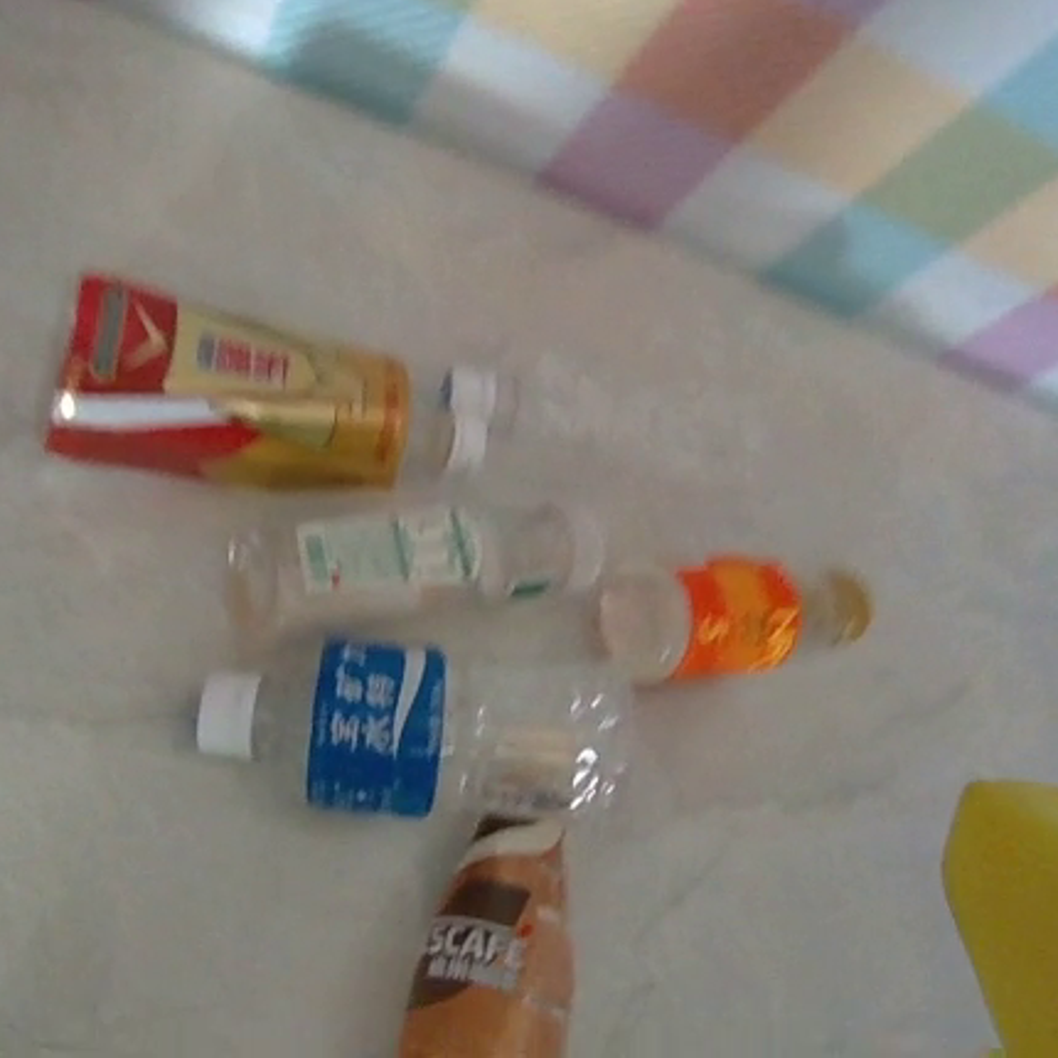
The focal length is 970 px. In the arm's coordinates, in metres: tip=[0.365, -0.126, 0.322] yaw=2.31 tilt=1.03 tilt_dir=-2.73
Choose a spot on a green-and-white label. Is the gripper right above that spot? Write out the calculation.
Green-and-white label: at (421, 547)
Spot straight below the gripper: (43, 945)
Error right in the image ≈ 0.107 m
Error up in the image ≈ 0.142 m
Image right, in the arm's axes = (cos(yaw), sin(yaw)) = (cos(2.31), sin(2.31)) = (-0.674, 0.739)
Image up, in the arm's axes = (-sin(yaw), cos(yaw)) = (-0.739, -0.674)
Move = error right × image right + error up × image up = 0.107 × (-0.674, 0.739) + 0.142 × (-0.739, -0.674) = (-0.177, -0.017) m
Goal = tip + move = (0.365, -0.126) + (-0.177, -0.017) = (0.188, -0.143) m
Length of the move = √((-0.177)² + (-0.017)²) = 0.178 m
Lined up (within 0.02 m)? 0.178 ≥ 0.02, so no
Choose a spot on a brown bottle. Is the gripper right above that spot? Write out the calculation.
Brown bottle: at (493, 978)
Spot straight below the gripper: (43, 945)
Error right in the image ≈ 0.142 m
Error up in the image ≈ -0.010 m
Image right, in the arm's axes = (cos(yaw), sin(yaw)) = (cos(2.31), sin(2.31)) = (-0.674, 0.739)
Image up, in the arm's axes = (-sin(yaw), cos(yaw)) = (-0.739, -0.674)
Move = error right × image right + error up × image up = 0.142 × (-0.674, 0.739) + (-0.010) × (-0.739, -0.674) = (-0.088, 0.112) m
Goal = tip + move = (0.365, -0.126) + (-0.088, 0.112) = (0.277, -0.014) m
Length of the move = √((-0.088)² + 0.112²) = 0.142 m
Lined up (within 0.02 m)? 0.142 ≥ 0.02, so no
